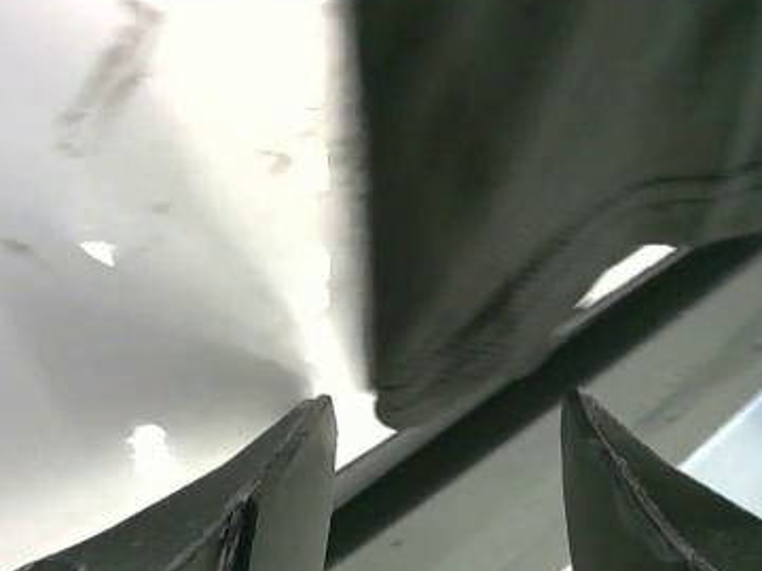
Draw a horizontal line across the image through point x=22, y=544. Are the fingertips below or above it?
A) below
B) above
B
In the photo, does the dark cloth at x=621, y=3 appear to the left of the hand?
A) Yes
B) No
B
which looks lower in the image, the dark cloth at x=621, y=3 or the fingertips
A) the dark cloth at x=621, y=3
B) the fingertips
B
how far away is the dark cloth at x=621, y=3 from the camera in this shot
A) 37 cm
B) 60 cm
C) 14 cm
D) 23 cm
C
